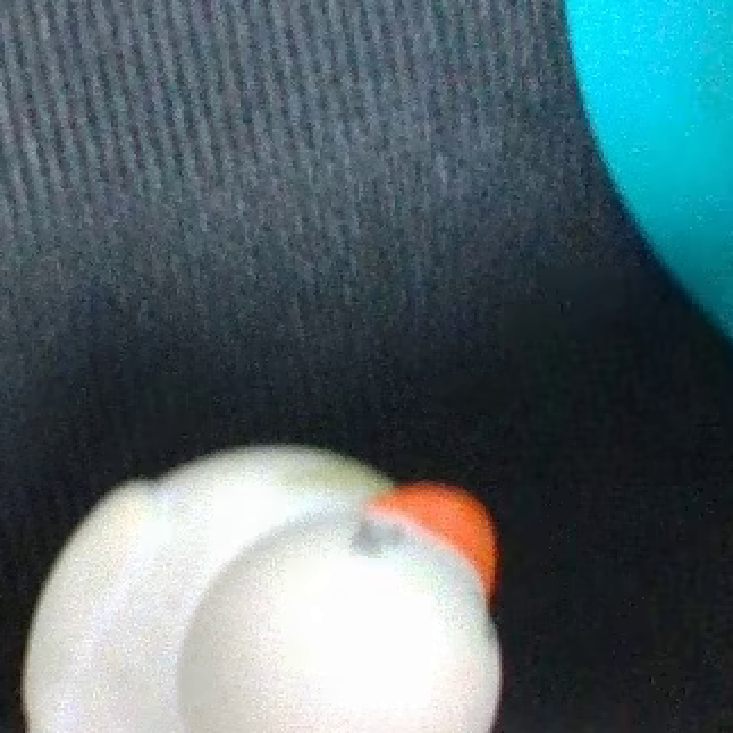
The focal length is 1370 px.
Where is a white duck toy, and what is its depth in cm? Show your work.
Pixel: (262, 686)
Edges: (26, 708), (495, 708)
Apparent size = 495 − 26 = 469 px
True size ≈ 4.1 cm
Distance from the camera = focal length × true size / apparent size = 1370 × 4.1 / 469 = 12.0 cm
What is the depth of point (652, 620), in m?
0.146
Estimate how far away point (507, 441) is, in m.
0.142
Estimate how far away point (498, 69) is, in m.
0.137
